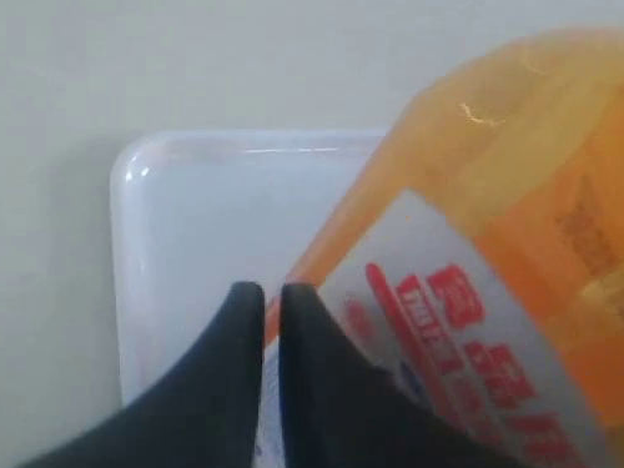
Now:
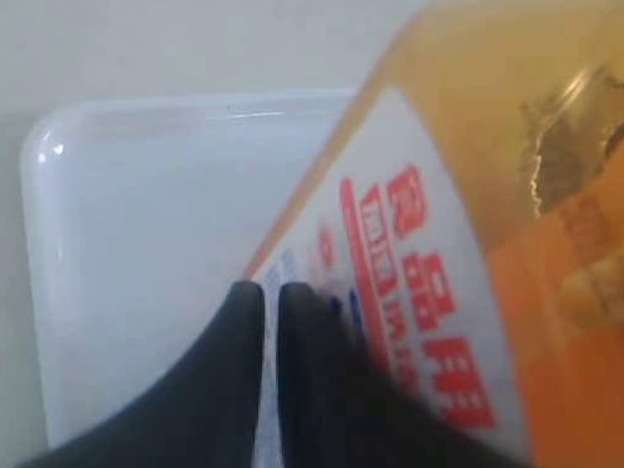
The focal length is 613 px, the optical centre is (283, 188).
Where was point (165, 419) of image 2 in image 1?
on the gripper
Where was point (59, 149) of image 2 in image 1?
[144, 171]
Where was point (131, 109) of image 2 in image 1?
[208, 138]
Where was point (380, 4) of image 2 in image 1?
[437, 53]
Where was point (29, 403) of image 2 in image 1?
[110, 398]
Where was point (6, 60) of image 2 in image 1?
[101, 89]
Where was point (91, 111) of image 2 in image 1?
[173, 139]
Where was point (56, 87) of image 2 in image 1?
[143, 116]
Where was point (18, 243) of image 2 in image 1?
[105, 253]
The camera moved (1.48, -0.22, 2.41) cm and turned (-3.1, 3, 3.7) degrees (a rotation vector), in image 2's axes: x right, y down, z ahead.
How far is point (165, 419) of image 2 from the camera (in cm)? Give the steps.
Match in image 1: it moves with the camera, so can't triangulate
Depth ≈ 6.8 cm
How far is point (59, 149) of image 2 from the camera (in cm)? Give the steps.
Match in image 1: (144, 171)
Lens distortion: small
With the camera's turn undone = (144, 171) rotated by (3.1, -3, -3.7) degrees = (108, 148)
Parallax in x = 108 - 59 = 49 px
Pixels from centre = 108 - 283 = -175 px
Depth = (focal length * move right - pixels from centre * move ahead) / parallax = (613 * 1.48 - (-175) * 2.41) / 49 = (907.24 - (-421.75)) / 49 = 1328.99 / 49 = 27.1 cm
